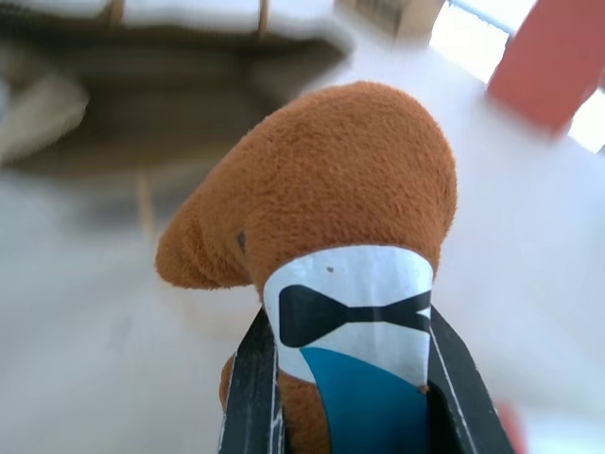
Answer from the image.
**Question:** Is it the surface at (197,236) or the bear located at (331,190) that's farther from the camera? Answer in a sentence.
**Answer:** Of the surface at (197,236) and the bear located at (331,190), the one sitting further away is the surface at (197,236).

**Question:** Next, the distance between the surface at (434,392) and the bear located at (331,190). Answer in a sentence.
**Answer:** The 3D distance between the surface at (434,392) and the bear located at (331,190) comes to 4 cm.

**Question:** How far are the surface at (298,307) and the surface at (185,247) from each other? Answer in a sentence.
**Answer:** A string stretched from the surface at (298,307) to the surface at (185,247) would measure 4 cm.

